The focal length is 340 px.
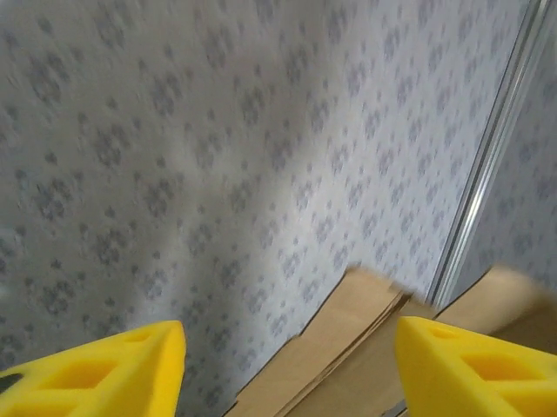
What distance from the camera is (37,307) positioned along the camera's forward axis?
16.13 inches

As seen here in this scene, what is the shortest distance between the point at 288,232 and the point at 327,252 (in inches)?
4.31

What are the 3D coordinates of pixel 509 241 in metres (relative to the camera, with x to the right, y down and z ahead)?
(0.512, 0.072, 0.763)

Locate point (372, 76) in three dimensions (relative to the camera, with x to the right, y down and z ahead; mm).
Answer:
(145, -215, 552)

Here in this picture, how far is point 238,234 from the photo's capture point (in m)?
0.53

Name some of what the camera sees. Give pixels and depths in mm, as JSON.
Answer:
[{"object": "paper box", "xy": [365, 347], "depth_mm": 204}]

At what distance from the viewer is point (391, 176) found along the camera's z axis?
2.174 ft

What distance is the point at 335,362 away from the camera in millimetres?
206

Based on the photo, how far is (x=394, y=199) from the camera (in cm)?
69.2

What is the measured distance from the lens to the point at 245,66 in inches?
17.30

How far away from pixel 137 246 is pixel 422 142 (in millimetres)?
551

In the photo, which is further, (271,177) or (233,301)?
(233,301)

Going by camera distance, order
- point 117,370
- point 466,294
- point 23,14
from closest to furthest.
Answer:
point 117,370, point 466,294, point 23,14

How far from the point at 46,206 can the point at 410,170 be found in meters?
0.61

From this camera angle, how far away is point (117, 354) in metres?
0.07

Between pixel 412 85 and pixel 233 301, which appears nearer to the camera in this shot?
pixel 233 301

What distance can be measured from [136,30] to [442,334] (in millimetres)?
410

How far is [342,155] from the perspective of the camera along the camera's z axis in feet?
1.90
